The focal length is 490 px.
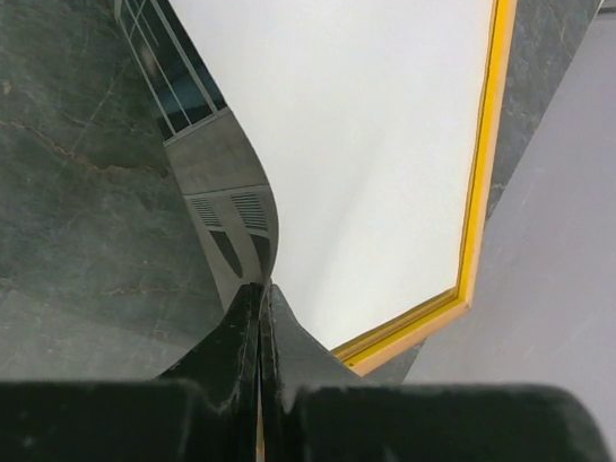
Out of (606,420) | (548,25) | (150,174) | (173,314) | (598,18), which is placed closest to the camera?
(150,174)

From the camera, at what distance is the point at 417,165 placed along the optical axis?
0.372 metres

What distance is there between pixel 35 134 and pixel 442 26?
275 mm

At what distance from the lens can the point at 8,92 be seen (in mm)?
173

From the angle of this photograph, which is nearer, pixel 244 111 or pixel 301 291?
pixel 244 111

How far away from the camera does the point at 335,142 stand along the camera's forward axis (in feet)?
1.001

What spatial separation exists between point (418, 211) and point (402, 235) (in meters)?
0.024

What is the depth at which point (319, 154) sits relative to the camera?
29.8 centimetres

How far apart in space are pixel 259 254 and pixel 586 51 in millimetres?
575

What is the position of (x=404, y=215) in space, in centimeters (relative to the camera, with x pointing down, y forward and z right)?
(-1.2, 37.7, 7.1)

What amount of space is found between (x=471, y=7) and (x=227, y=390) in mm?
366

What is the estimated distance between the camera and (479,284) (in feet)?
1.639

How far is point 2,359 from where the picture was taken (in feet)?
0.636

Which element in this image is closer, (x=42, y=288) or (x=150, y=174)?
(x=42, y=288)

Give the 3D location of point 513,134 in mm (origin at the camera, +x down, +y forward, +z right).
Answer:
(-91, 483, 194)

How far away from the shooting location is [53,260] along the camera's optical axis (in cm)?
20.0

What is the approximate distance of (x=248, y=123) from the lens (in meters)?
0.255

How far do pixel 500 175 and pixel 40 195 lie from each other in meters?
0.417

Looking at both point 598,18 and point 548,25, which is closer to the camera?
point 548,25

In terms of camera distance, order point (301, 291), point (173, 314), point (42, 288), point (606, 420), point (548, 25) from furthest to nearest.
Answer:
1. point (548, 25)
2. point (606, 420)
3. point (301, 291)
4. point (173, 314)
5. point (42, 288)

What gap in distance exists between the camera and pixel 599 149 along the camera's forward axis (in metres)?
0.513

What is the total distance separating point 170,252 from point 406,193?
0.645ft

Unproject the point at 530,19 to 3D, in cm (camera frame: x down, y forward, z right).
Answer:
(-18.5, 44.7, 19.4)
